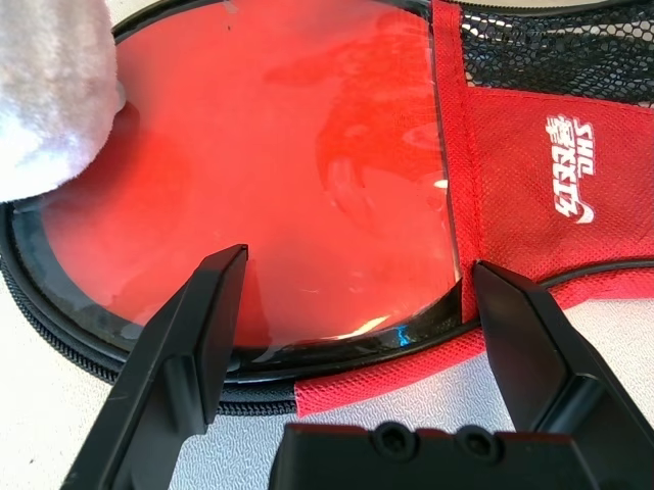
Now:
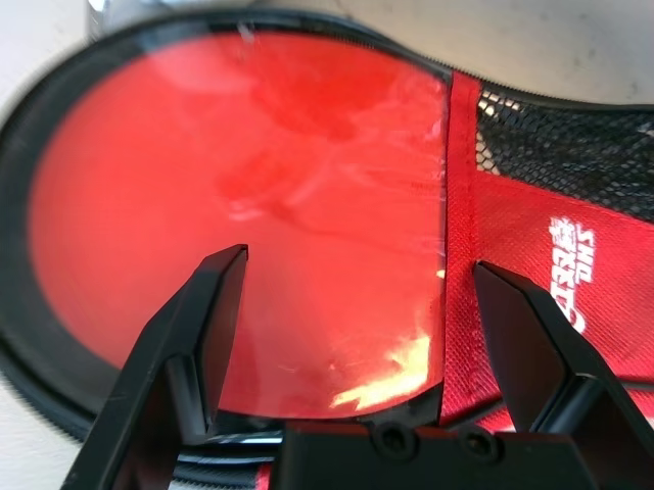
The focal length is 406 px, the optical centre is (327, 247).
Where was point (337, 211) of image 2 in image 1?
[336, 140]
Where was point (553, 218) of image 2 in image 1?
[549, 118]
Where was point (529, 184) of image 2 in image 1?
[522, 90]
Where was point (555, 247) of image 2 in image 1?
[553, 145]
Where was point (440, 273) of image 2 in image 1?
[443, 183]
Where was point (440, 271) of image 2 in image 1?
[443, 181]
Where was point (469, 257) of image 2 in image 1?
[470, 167]
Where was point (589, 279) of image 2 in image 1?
[591, 171]
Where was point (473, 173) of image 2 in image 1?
[464, 90]
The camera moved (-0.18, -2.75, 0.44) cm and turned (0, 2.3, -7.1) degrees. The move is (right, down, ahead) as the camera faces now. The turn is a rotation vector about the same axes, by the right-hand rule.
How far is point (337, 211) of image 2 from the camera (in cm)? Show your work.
In image 1: (336, 140)
Lens distortion: small
Without the rotation = (336, 140) rotated by (0, -2.3, 7.1) degrees = (333, 141)
Parallax in y = 141 - 211 = -70 px
Pixels from centre = 141 - 247 = -106 px
Depth = (focal length * move down - pixels from centre * move ahead) / parallax = (406 * (-2.75) - (-106) * 0.44) / (-70) = (-1116.5 - (-46.64)) / (-70) = -1069.86 / (-70) = 15.3 cm
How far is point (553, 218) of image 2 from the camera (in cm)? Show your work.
In image 1: (549, 118)
Lens distortion: small
Without the rotation = (549, 118) rotated by (0, -2.3, 7.1) degrees = (542, 148)
Parallax in y = 148 - 218 = -70 px
Pixels from centre = 148 - 247 = -99 px
Depth = (focal length * move down - pixels from centre * move ahead) / parallax = (406 * (-2.75) - (-99) * 0.44) / (-70) = (-1116.5 - (-43.56)) / (-70) = -1072.94 / (-70) = 15.3 cm
